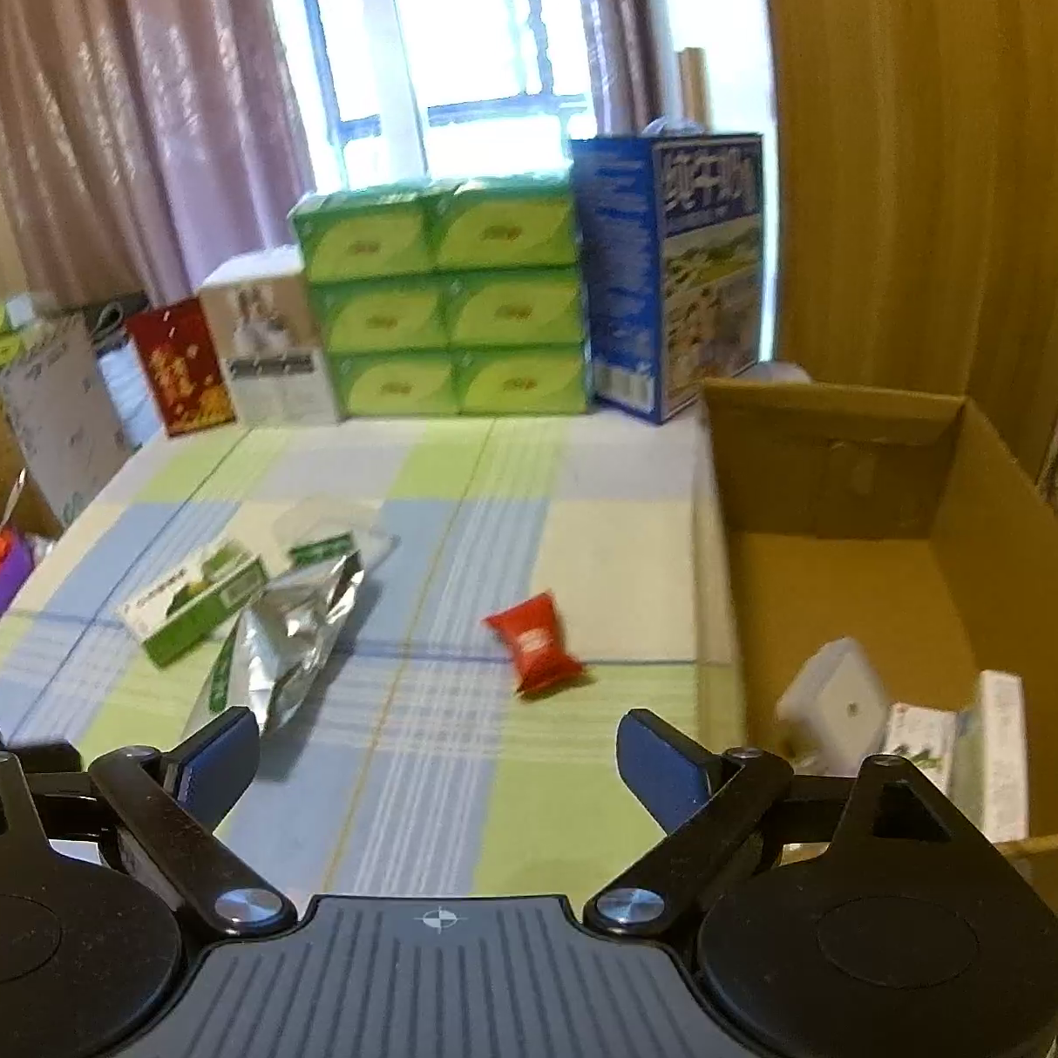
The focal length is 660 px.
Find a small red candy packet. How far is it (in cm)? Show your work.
Pixel: (529, 628)
Opposite edges: (516, 606), (553, 686)
Span in the image = √((553 − 516)² + (686 − 606)²) = 88 px
Real span ≈ 5.7 cm
Distance from the camera = focal length × real span ÷ span in the image = 660 × 5.7 ÷ 88 = 42.8 cm
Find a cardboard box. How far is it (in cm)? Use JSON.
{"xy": [669, 212], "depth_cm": 48.1}
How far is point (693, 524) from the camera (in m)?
0.48
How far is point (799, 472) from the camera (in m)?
0.42
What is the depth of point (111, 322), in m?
1.41
